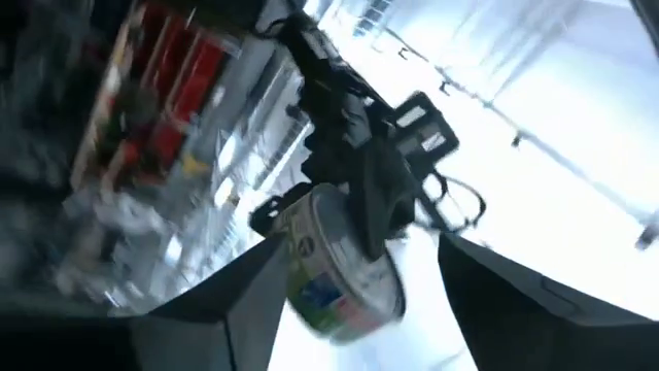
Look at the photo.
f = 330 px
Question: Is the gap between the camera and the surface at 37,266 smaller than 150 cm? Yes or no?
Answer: No

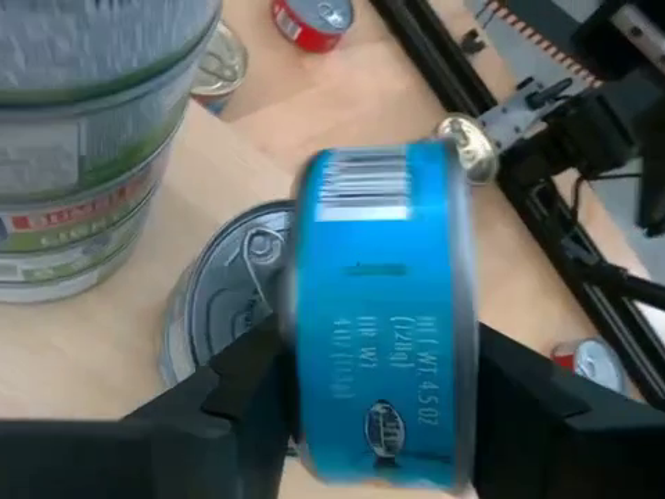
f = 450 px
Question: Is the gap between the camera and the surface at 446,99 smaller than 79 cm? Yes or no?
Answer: Yes

